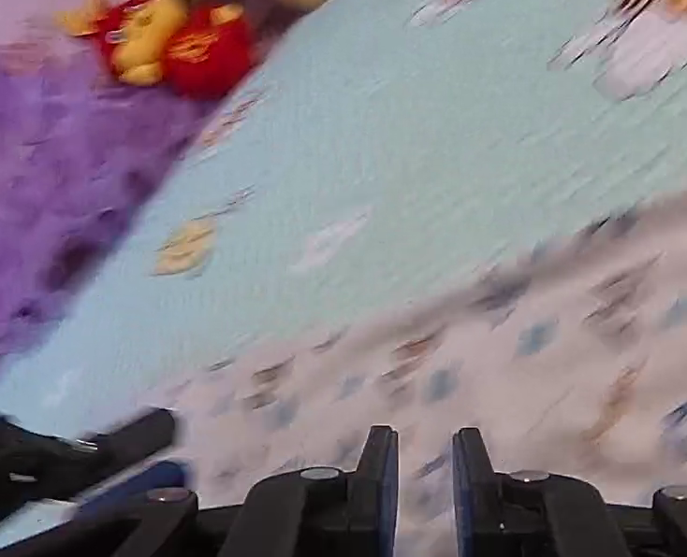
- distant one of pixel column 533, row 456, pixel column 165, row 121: pixel column 165, row 121
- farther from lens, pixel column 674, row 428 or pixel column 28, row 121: pixel column 28, row 121
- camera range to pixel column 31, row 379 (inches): 26.4
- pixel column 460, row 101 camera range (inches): 16.1
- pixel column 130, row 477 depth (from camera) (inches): 10.2
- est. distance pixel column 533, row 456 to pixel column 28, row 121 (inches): 39.4
